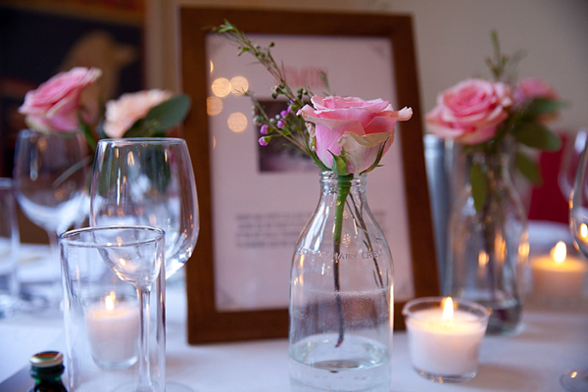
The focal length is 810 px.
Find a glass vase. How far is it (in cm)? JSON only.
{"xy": [488, 241], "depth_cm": 75.9}
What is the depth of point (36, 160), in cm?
80.0
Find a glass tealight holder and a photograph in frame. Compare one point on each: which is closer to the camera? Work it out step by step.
Glass tealight holder: at (445, 337), depth ≈ 64.0 cm
Photograph in frame: at (283, 175), depth ≈ 75.0 cm
Comparison: 64.0 < 75.0
Closer to the camera: glass tealight holder
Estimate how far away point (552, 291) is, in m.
0.816
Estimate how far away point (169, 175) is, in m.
0.621
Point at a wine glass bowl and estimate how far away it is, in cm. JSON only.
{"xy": [148, 191], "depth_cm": 63.2}
